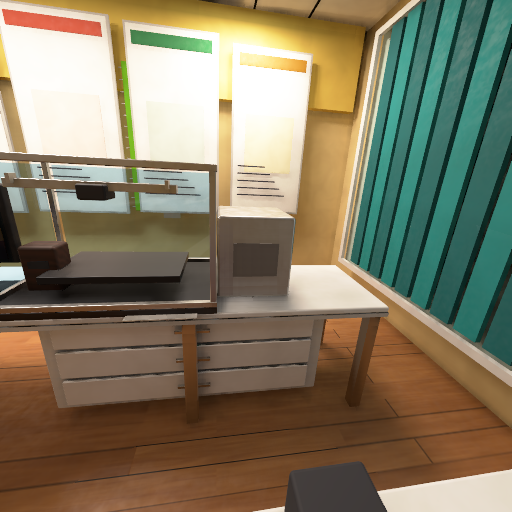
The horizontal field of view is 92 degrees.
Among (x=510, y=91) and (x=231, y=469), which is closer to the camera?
(x=231, y=469)

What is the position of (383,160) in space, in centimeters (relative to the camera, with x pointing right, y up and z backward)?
(128.8, 96.5, -248.1)

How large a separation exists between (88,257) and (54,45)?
2613 millimetres

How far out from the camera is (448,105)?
1784mm

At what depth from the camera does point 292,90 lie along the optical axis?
2990 mm

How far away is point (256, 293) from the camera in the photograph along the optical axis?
4.853 ft

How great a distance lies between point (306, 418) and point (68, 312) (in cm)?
151.5

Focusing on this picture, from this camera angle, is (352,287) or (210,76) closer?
(352,287)

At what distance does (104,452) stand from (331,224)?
143.43 inches

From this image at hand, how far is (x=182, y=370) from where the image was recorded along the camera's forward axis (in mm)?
1504

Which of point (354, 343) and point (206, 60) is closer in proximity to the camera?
point (354, 343)

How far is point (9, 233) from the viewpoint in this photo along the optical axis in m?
1.286

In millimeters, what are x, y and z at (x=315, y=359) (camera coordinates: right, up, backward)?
(402, -700, -1661)

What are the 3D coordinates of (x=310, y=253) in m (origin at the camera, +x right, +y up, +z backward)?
(0.894, 0.041, -4.028)

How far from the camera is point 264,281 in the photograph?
146.2cm

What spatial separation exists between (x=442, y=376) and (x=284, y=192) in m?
2.567

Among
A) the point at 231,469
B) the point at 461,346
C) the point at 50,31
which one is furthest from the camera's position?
the point at 50,31

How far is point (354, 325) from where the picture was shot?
8.678 feet

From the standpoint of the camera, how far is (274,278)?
4.807 feet

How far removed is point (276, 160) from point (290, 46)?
1.309m

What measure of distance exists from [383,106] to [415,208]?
1.181 metres

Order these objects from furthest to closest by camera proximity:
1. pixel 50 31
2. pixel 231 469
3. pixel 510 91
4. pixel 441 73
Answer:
pixel 50 31
pixel 441 73
pixel 510 91
pixel 231 469

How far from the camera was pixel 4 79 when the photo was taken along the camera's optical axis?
2740mm
